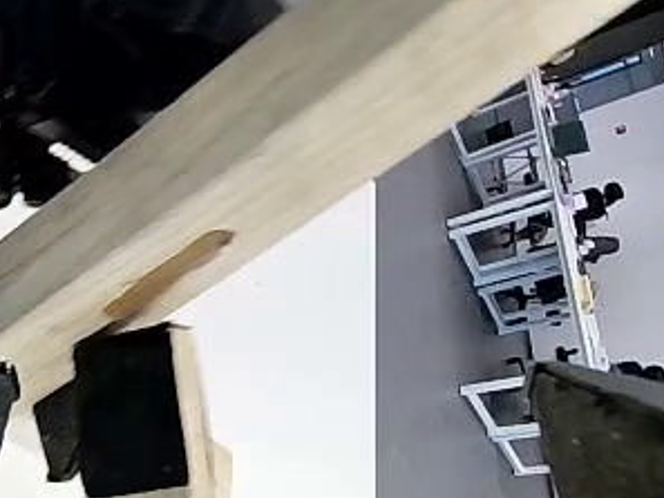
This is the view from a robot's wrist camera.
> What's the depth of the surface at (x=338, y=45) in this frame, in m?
0.111
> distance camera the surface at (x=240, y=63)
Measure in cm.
12.1
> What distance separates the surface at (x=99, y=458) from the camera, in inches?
5.5
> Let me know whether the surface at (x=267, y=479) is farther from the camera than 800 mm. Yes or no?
no
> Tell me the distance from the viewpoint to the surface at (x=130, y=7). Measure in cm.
14.1
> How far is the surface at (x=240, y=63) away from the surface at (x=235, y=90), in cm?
0.6
